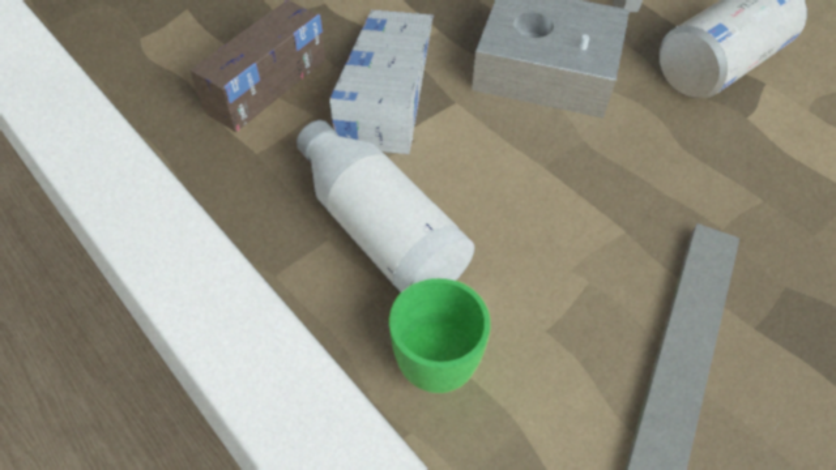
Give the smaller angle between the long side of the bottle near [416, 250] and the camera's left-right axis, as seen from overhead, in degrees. Approx. 52 degrees.
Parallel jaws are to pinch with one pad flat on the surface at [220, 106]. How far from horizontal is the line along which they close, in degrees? Approx. 0 degrees.
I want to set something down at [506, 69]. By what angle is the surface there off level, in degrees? Approx. 90 degrees.
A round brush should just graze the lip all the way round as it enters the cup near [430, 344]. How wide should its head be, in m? Approx. 0.054 metres.
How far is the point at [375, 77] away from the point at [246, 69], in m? Approx. 0.103 metres.
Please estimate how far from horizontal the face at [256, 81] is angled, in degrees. Approx. 90 degrees.
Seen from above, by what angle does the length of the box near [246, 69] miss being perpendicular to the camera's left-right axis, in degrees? Approx. 35 degrees.
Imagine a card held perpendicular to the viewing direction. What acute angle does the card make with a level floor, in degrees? Approx. 35 degrees.
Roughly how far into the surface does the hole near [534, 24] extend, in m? Approx. 0.022 metres.
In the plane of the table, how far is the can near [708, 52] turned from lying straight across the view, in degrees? Approx. 39 degrees.
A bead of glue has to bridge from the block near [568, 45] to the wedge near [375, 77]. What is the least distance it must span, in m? Approx. 0.046 metres.
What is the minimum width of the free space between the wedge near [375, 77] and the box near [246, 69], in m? Approx. 0.030 metres.
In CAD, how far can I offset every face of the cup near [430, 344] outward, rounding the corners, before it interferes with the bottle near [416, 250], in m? Approx. 0.006 metres.
